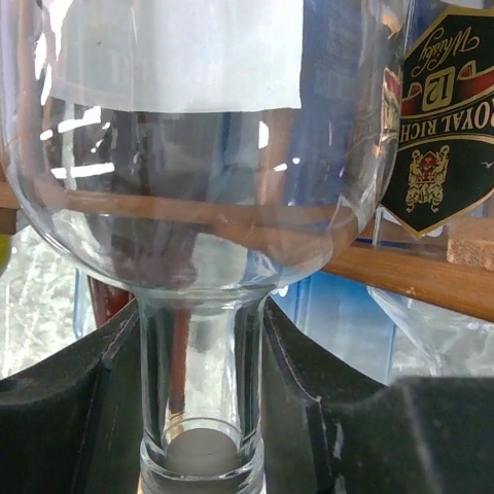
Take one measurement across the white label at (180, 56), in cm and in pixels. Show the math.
True size ≈ 4.7 cm
Edges: (57, 56), (301, 56)
Size in pixels = 301 - 57 = 244 px
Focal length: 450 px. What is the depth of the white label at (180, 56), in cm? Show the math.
Distance from the camera = focal length × true size / size in pixels = 450 × 4.7 / 244 = 8.7 cm
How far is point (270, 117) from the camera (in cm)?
8.7
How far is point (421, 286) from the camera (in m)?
0.09
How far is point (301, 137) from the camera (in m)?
0.09
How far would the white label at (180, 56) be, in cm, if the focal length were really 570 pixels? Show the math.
Distance from the camera = focal length × true size / size in pixels = 570 × 4.7 / 244 = 11.0 cm
